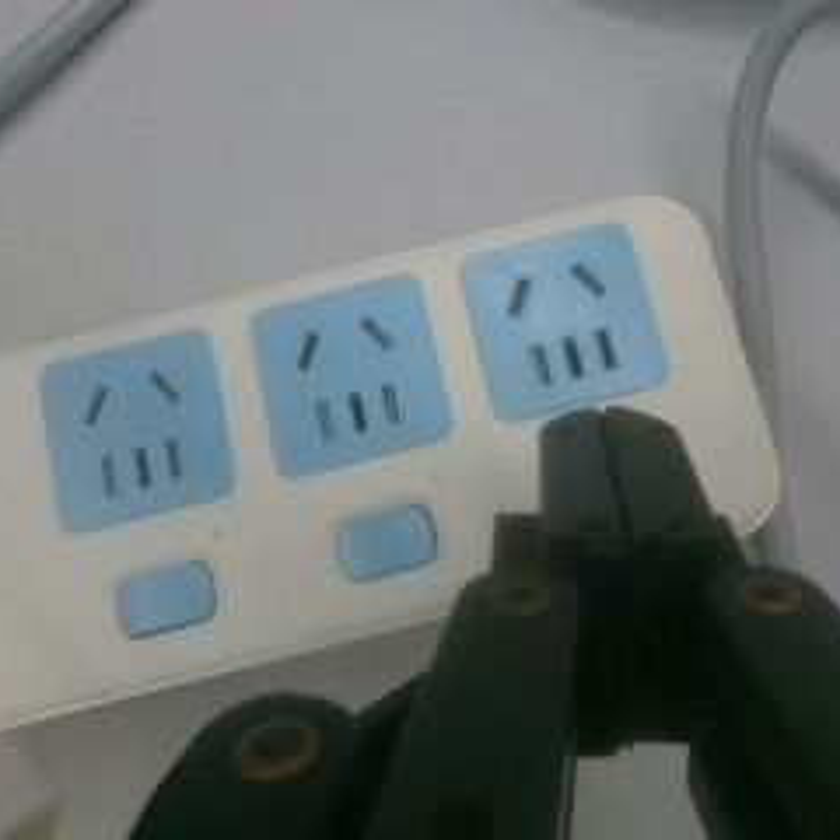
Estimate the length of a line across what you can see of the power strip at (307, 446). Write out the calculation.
Physical span ≈ 6.9 cm
Opposite edges: (267, 287), (355, 634)
Span in the image = √((355 − 267)² + (634 − 287)²) = 358 px
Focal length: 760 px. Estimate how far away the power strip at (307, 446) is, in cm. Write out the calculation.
Depth = focal length × physical span / span in the image = 760 × 6.9 / 358 = 14.6 cm
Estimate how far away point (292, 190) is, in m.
0.186
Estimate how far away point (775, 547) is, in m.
0.162
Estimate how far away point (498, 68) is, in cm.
19.1
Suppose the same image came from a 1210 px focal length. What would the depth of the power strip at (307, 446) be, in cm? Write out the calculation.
Depth = focal length × physical span / span in the image = 1210 × 6.9 / 358 = 23.3 cm
